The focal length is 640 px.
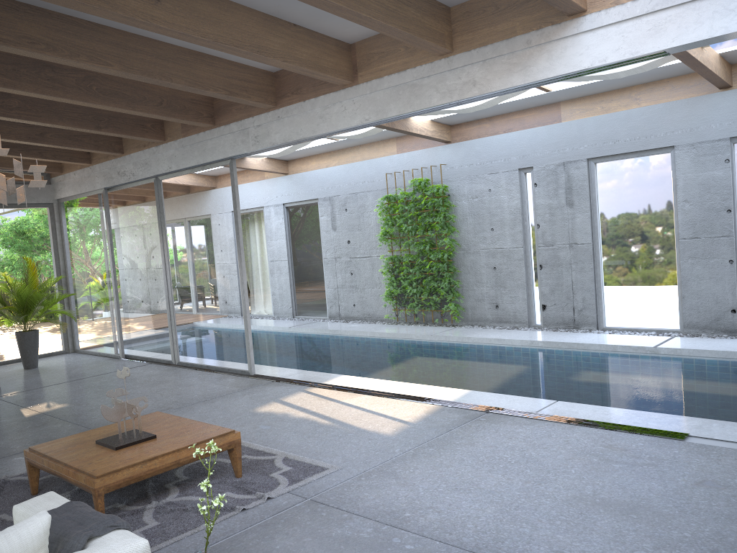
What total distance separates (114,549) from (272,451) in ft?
8.53

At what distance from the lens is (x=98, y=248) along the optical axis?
10.4 metres

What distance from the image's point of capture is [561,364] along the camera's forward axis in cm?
758

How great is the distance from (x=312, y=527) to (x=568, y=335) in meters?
6.26

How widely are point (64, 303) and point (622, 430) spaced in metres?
9.86

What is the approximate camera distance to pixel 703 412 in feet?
17.5

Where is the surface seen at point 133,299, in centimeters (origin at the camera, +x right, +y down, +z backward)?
(-368, 37, -999)

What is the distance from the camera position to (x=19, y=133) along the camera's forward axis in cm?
837

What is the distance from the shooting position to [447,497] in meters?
3.92

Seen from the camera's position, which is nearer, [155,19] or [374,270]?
[155,19]

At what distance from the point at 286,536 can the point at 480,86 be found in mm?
3779

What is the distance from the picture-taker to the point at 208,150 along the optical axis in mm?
8016

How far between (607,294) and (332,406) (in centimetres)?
489

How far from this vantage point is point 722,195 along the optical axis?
801cm

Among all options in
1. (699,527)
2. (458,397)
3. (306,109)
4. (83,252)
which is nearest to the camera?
(699,527)

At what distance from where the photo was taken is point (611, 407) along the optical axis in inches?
225

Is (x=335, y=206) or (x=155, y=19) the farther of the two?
(x=335, y=206)

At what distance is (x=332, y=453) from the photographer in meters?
4.88

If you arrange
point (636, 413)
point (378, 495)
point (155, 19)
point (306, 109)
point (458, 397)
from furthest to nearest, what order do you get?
point (306, 109)
point (458, 397)
point (636, 413)
point (155, 19)
point (378, 495)

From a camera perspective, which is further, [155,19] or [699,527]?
[155,19]

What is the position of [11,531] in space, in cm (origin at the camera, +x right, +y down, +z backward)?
(-132, 94, -235)

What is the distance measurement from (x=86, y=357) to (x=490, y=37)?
28.3ft

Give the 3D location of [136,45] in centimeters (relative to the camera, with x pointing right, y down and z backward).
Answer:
(-212, -211, -583)
